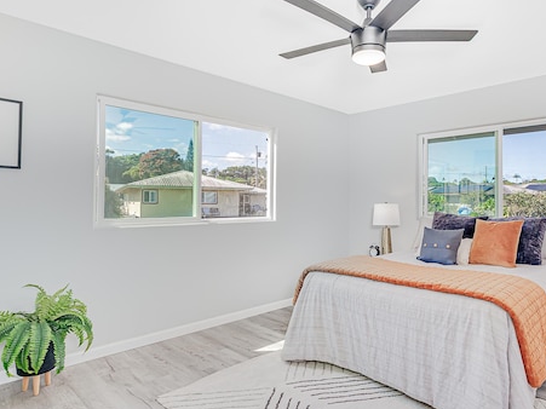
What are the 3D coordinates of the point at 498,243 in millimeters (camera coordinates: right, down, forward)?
(1803, 314, 2848)

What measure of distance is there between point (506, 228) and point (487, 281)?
38.9 inches

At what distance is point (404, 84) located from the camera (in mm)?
3765

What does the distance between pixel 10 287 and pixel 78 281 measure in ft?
1.30

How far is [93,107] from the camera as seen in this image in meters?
3.01

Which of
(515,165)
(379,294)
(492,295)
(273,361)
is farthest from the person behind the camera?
(515,165)

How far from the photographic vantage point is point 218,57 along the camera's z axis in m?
3.26

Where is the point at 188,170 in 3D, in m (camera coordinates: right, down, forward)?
(-0.78, -0.32, 3.64)

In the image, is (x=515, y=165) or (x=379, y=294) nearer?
(x=379, y=294)

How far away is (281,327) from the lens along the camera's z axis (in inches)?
141

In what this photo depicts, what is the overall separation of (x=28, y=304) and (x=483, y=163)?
4242 mm

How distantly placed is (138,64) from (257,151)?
4.74 ft

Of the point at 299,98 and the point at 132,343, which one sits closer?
the point at 132,343

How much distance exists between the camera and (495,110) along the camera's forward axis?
12.0 feet

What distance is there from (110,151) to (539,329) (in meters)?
3.23

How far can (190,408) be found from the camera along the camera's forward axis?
2209mm

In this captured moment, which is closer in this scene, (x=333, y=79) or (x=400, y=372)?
(x=400, y=372)

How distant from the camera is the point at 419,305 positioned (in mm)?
2113

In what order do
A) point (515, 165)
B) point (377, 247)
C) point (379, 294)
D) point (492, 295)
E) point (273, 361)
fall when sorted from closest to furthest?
1. point (492, 295)
2. point (379, 294)
3. point (273, 361)
4. point (515, 165)
5. point (377, 247)

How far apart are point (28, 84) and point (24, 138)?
371 millimetres

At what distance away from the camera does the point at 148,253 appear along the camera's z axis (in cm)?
328

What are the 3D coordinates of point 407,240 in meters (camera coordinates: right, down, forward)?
(1.62, 0.43, 4.37)

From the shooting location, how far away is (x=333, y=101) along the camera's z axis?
4464mm
